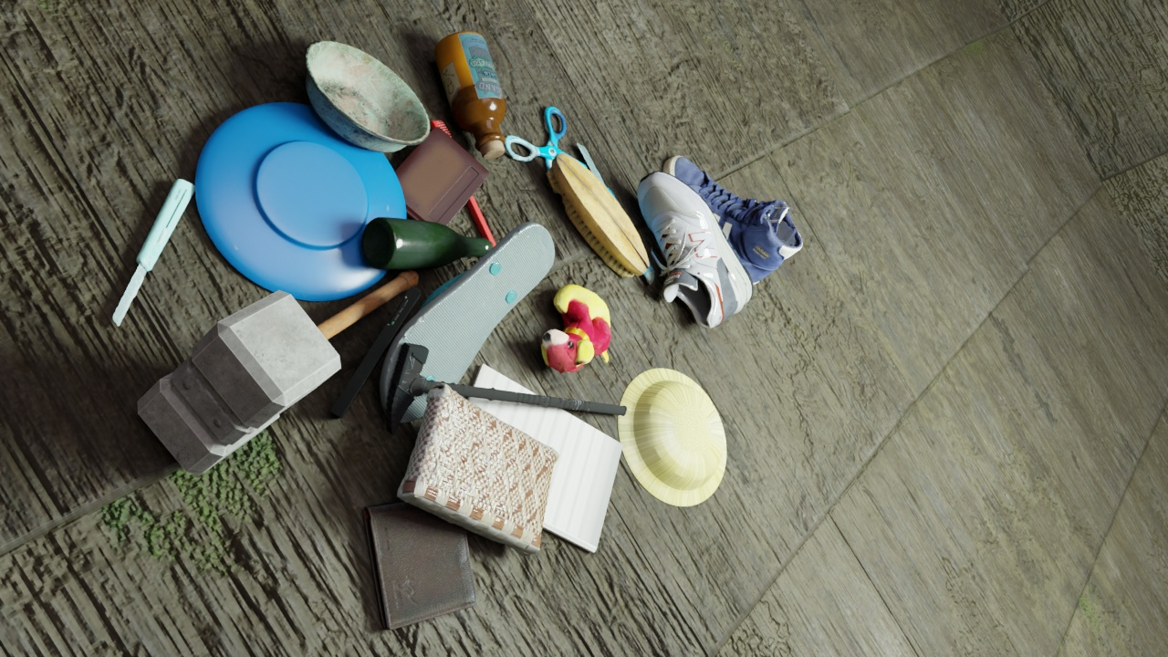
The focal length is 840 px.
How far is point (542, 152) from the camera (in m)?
1.129
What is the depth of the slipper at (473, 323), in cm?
91.0
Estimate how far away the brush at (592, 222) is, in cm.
111.9
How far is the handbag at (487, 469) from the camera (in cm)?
87.3
